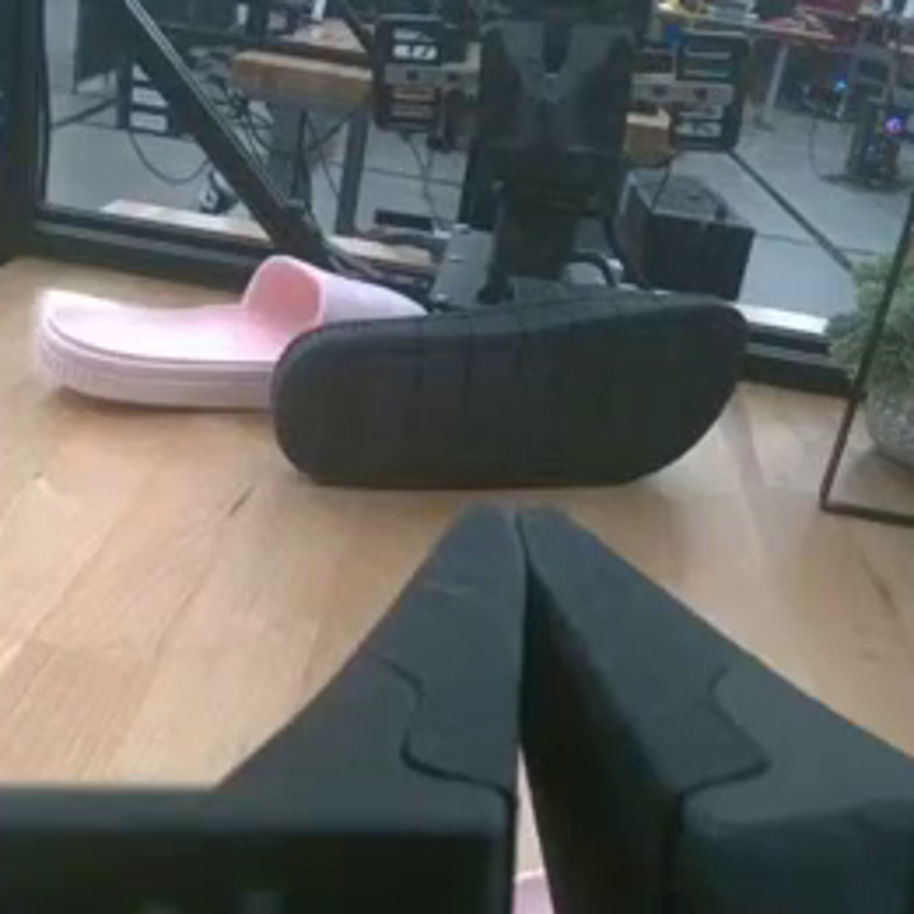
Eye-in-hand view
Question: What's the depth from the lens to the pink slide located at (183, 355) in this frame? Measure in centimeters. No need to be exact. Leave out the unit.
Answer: 57

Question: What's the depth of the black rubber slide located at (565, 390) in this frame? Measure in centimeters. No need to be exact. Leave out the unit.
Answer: 53

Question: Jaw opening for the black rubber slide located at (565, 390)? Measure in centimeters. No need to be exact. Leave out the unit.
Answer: 9

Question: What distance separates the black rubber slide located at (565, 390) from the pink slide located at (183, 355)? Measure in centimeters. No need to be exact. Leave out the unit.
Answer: 19

